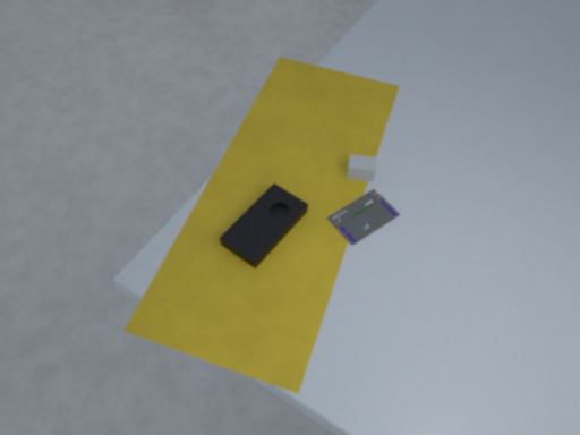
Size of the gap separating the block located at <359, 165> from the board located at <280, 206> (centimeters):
8.2
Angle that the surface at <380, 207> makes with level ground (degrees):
0
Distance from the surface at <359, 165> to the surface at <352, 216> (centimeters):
7.5
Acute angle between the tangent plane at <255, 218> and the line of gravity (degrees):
90
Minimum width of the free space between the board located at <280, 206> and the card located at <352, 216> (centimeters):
2.8
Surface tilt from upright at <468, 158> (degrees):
90
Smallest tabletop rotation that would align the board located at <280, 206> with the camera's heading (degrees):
35
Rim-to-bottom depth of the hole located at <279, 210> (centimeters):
0.8
